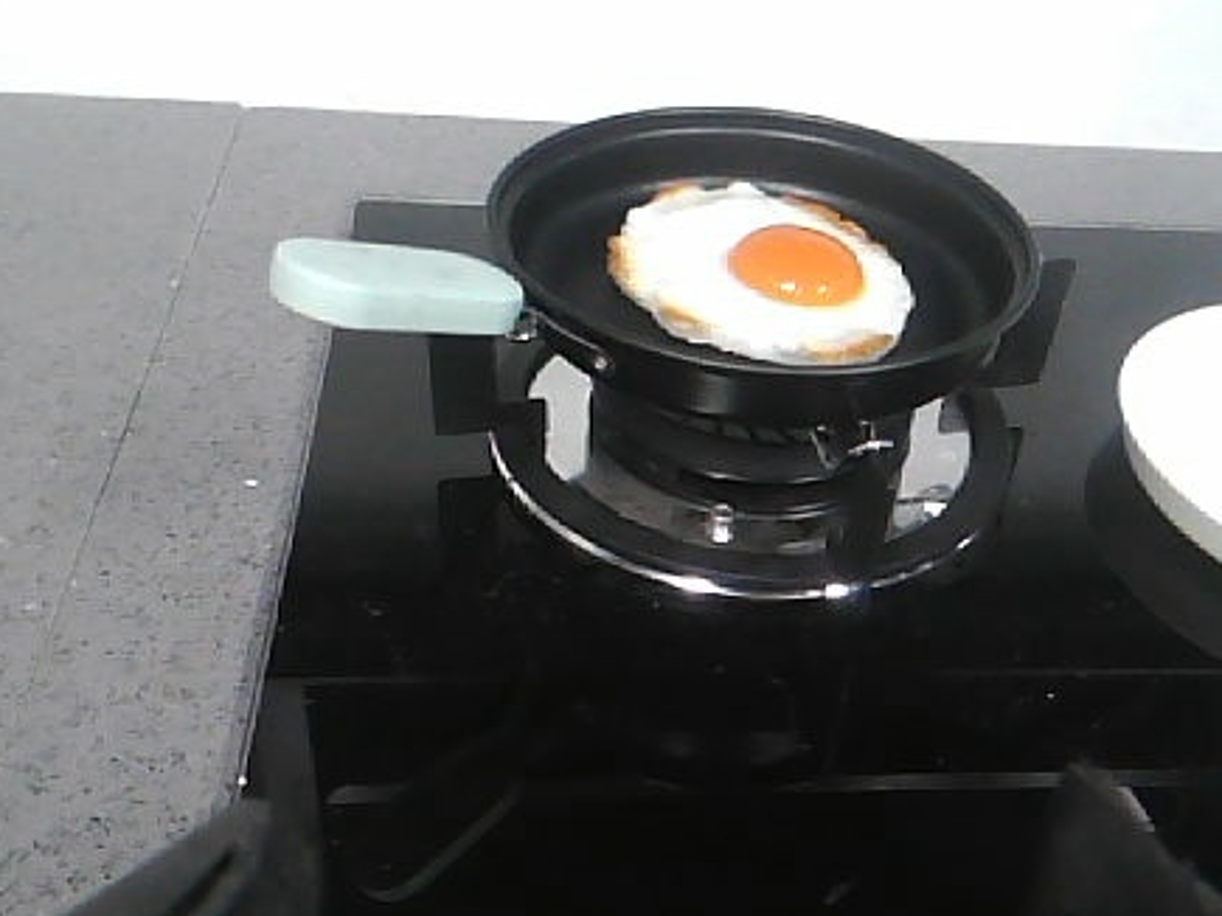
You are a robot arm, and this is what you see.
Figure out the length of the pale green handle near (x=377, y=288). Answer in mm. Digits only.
61
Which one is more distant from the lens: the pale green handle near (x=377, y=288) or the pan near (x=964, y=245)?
pan
